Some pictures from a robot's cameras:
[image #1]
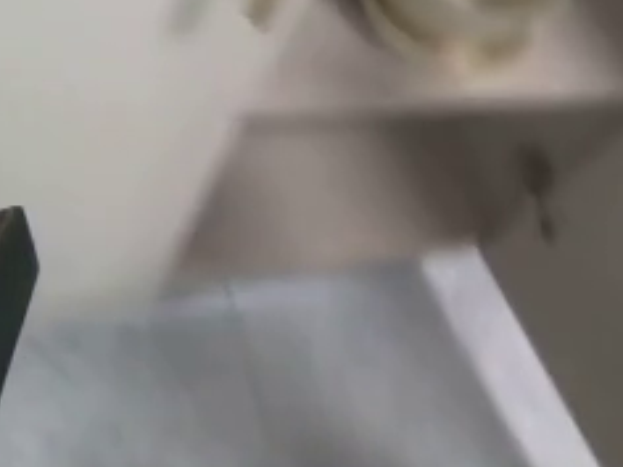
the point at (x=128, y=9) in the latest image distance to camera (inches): 16.0
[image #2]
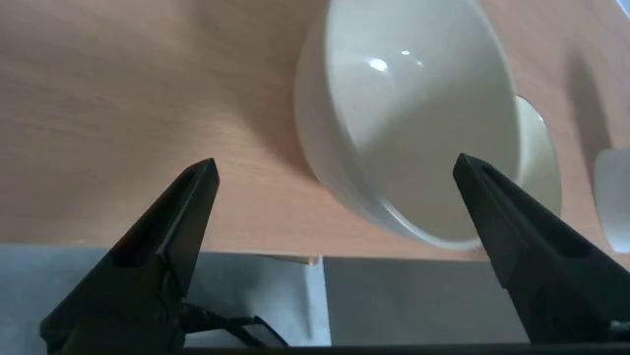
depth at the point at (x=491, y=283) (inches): 21.9
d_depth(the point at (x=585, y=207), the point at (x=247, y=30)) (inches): 11.4
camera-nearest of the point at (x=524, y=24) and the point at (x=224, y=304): point at (x=524, y=24)
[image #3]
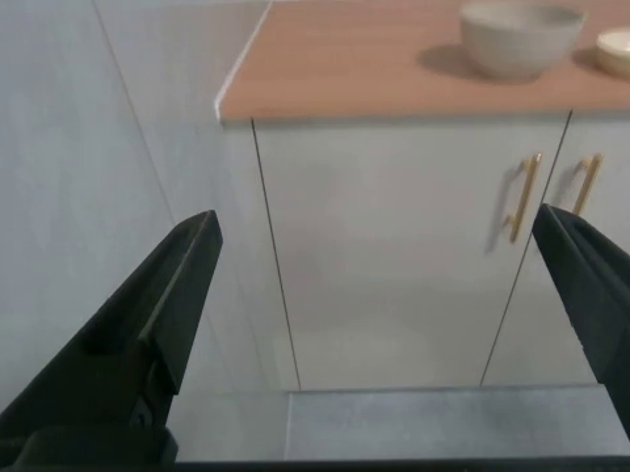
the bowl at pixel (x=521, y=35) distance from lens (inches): 17.8
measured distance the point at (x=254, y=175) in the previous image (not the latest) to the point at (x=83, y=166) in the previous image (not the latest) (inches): 2.9
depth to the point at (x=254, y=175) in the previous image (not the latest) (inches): 6.5
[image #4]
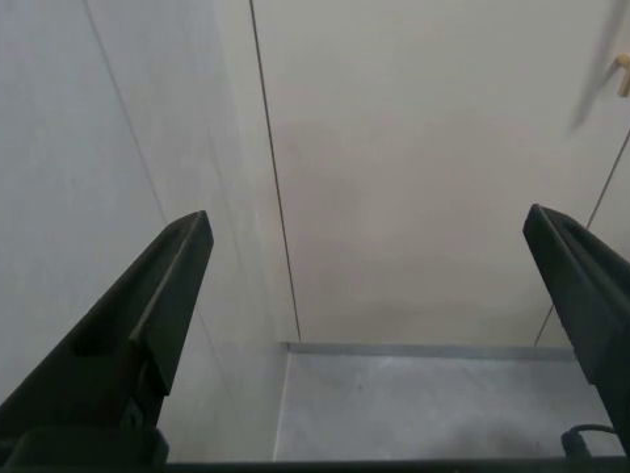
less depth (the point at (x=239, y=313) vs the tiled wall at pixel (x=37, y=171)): tiled wall at pixel (x=37, y=171)
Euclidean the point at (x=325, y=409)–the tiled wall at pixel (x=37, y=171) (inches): 26.9
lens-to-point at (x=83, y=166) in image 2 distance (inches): 5.0
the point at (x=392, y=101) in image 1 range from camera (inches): 23.8
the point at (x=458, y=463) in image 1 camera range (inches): 37.7
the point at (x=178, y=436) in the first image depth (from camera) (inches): 34.0
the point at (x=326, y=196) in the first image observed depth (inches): 35.1
